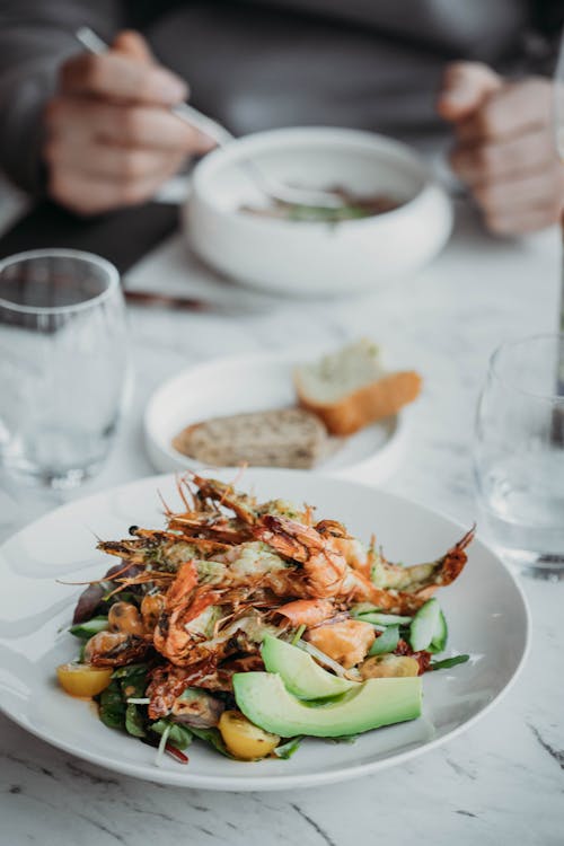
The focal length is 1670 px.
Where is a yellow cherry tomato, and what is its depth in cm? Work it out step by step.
Pixel: (245, 737)
Edges: (219, 720), (271, 751)
Span in the image = sqrt((271 - 219)^2 + (751 - 720)^2) = 61 px
True span ≈ 2.7 cm
Distance = focal length * true span / span in the image = 1670 * 2.7 / 61 = 73.9 cm
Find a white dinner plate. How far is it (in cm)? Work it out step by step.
Pixel: (256, 397)
Edges: (152, 395), (403, 442)
Span in the image = sqrt((403 - 152)^2 + (442 - 395)^2) = 255 px
True span ≈ 15.8 cm
Distance = focal length * true span / span in the image = 1670 * 15.8 / 255 = 103.5 cm
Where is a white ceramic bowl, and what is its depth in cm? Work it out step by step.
Pixel: (315, 240)
Edges: (188, 211), (450, 213)
Span in the image = sqrt((450 - 188)^2 + (213 - 211)^2) = 262 px
True span ≈ 18.2 cm
Distance = focal length * true span / span in the image = 1670 * 18.2 / 262 = 116.0 cm
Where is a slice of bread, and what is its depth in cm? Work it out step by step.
Pixel: (256, 439)
Edges: (173, 442), (326, 437)
Span in the image = sqrt((326 - 173)^2 + (442 - 437)^2) = 153 px
True span ≈ 9.0 cm
Distance = focal length * true span / span in the image = 1670 * 9.0 / 153 = 98.2 cm
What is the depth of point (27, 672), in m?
0.773
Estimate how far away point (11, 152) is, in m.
1.359
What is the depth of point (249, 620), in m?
0.761
